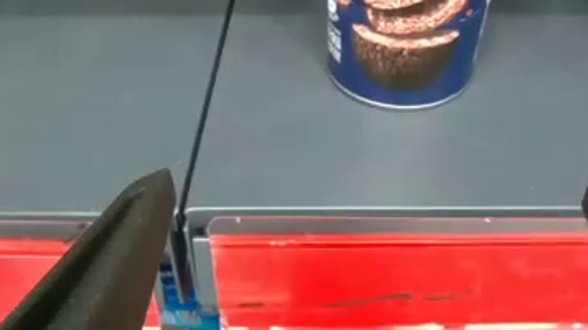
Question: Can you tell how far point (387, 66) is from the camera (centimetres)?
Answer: 22.3

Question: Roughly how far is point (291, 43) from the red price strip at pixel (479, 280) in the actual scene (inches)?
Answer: 5.9

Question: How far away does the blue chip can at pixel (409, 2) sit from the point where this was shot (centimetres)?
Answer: 20.2

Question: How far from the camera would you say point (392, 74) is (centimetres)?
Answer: 22.5

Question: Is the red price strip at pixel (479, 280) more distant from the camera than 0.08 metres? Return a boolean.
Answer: True

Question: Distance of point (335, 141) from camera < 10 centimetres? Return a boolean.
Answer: False

